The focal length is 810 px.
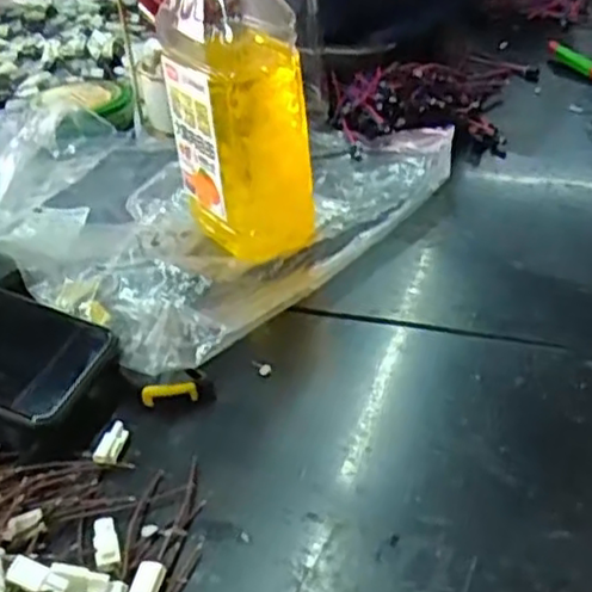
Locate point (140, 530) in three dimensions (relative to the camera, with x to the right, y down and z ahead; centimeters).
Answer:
(-7.5, 11.2, 39.4)

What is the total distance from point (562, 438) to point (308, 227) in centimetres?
23.3

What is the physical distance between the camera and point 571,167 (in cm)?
63.9

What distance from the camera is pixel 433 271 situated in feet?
1.77

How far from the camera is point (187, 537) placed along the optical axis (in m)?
0.39

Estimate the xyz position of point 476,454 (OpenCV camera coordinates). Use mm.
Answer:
(91, 79, 411)

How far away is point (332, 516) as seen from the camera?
392 millimetres

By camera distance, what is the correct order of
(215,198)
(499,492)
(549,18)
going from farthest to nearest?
1. (549,18)
2. (215,198)
3. (499,492)

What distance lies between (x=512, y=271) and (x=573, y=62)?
364mm

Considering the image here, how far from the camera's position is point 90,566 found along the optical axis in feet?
1.21

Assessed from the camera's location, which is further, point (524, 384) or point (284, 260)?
point (284, 260)

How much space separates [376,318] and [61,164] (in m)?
0.34

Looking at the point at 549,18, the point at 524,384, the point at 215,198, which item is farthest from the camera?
the point at 549,18

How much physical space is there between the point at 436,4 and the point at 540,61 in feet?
0.40

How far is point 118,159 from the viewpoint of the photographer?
69.3 cm

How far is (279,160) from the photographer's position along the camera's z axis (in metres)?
0.53

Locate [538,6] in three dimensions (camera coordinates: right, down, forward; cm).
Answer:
(28.6, -34.1, 93.1)

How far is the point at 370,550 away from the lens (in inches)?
14.76

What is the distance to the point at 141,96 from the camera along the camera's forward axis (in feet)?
2.45

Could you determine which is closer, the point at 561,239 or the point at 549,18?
the point at 561,239

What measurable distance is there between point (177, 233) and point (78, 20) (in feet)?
1.73

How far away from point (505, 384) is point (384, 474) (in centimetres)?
9.3
